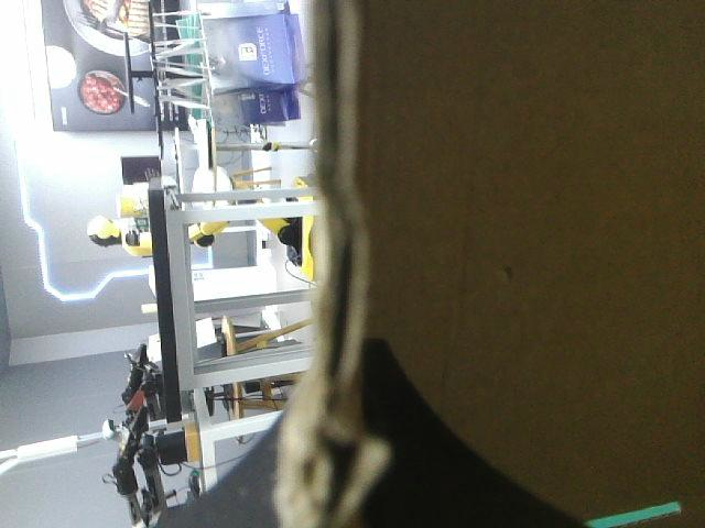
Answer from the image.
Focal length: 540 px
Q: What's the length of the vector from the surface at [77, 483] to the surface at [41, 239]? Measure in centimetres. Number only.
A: 235.3
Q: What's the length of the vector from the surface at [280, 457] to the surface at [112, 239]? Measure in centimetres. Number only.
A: 384.9
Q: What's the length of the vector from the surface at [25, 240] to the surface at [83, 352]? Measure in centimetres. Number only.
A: 127.4
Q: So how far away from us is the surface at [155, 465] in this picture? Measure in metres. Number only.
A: 2.056
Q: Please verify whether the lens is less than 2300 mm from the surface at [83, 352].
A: No.
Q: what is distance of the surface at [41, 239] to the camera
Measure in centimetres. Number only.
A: 522.2
